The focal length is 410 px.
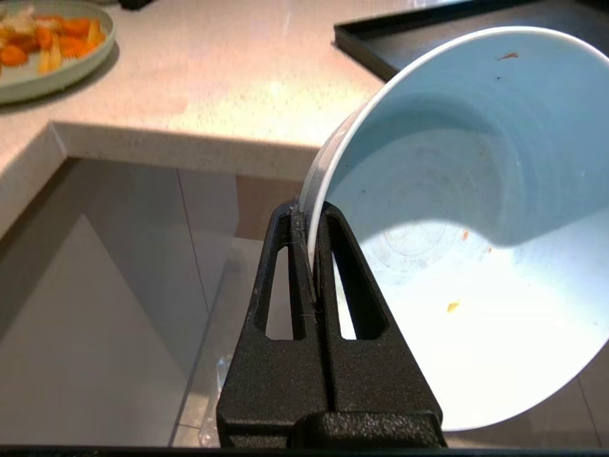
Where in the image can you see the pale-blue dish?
[492, 215]

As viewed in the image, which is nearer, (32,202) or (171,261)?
(32,202)

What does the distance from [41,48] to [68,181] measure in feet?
0.42

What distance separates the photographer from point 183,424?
0.92 metres

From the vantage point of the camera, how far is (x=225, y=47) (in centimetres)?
42.7

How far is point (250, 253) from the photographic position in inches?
49.45

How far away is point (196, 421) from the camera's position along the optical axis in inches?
36.47

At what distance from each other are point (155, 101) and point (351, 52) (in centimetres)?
20.0

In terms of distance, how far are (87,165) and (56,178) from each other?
0.168 ft

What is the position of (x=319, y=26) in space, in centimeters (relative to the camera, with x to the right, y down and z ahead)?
(1.5, -23.0, 47.7)

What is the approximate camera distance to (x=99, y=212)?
1.454ft

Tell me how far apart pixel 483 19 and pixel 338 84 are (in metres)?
0.24

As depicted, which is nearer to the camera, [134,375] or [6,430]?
[6,430]

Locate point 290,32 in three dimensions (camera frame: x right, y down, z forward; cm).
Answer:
(-1.7, -21.8, 46.2)

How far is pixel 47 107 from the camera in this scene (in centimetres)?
33.4

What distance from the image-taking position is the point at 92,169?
1.374ft

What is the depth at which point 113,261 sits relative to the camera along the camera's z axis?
0.49 meters

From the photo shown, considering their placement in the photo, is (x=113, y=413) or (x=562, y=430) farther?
(x=562, y=430)
